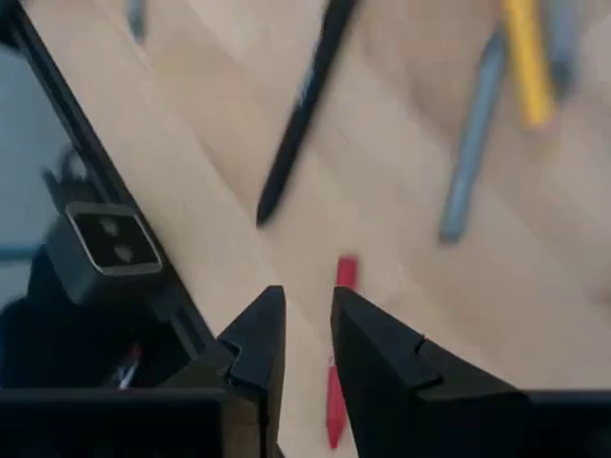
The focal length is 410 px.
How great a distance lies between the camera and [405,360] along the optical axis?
0.069m

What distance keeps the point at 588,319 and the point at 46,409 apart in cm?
17.4

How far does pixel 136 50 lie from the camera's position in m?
0.255

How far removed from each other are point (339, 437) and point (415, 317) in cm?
6.5

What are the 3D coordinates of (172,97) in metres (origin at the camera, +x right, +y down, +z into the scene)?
(-0.079, -0.078, 0.241)

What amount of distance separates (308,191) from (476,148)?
7.5cm

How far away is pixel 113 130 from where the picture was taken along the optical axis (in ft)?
0.849

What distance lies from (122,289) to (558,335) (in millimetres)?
191

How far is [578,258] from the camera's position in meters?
0.158

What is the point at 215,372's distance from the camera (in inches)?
2.43

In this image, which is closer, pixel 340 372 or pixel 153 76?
pixel 340 372

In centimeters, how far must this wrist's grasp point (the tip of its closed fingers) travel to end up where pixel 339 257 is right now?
8.5

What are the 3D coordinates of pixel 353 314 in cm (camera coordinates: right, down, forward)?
(1.0, 1.8, 9.0)

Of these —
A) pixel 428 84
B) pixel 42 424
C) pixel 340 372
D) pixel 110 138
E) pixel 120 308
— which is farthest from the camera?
pixel 110 138

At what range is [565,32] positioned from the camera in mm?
164

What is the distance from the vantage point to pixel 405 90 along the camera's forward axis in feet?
0.614

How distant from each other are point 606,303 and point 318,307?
10.9 centimetres

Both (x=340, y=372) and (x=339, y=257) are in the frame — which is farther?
(x=339, y=257)

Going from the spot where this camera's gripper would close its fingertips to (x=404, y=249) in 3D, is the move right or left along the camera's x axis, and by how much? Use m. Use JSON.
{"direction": "right", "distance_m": 0.040}

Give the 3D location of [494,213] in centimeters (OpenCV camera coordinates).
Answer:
(7.5, -0.6, 17.0)

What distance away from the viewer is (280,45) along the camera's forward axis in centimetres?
21.4

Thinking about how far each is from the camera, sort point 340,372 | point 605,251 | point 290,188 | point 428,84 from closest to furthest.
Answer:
point 340,372
point 605,251
point 428,84
point 290,188

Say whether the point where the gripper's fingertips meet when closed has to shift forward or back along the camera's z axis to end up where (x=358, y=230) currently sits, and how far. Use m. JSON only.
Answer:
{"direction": "forward", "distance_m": 0.082}

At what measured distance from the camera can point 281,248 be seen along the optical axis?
0.205m

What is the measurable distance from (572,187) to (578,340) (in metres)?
0.056

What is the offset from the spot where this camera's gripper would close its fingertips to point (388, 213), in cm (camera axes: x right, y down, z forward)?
(3.4, -2.6, 7.7)

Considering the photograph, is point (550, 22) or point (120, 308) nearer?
point (550, 22)
